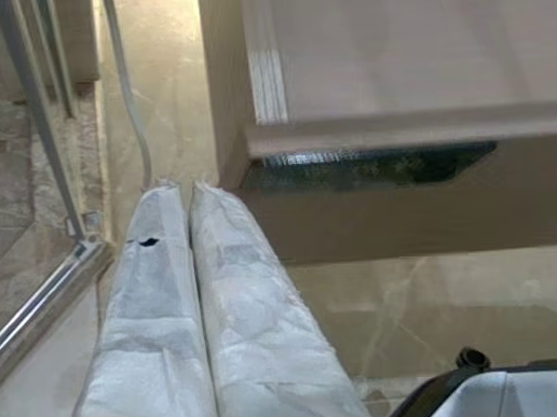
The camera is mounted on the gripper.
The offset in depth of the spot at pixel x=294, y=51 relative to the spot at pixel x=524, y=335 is -24.3 cm.
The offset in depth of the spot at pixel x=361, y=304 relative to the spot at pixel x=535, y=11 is 17.2 cm.
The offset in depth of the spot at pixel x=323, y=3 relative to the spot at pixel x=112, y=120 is -19.4 cm.
